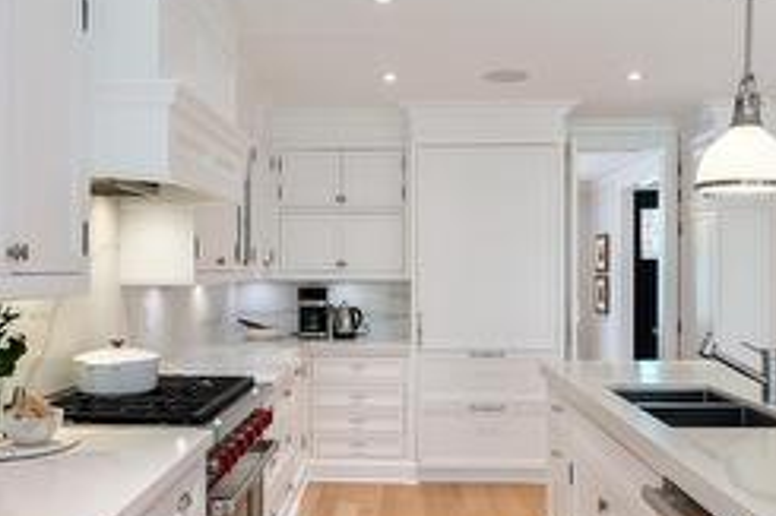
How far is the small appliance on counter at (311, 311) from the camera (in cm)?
557.4
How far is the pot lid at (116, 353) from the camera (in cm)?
260.5
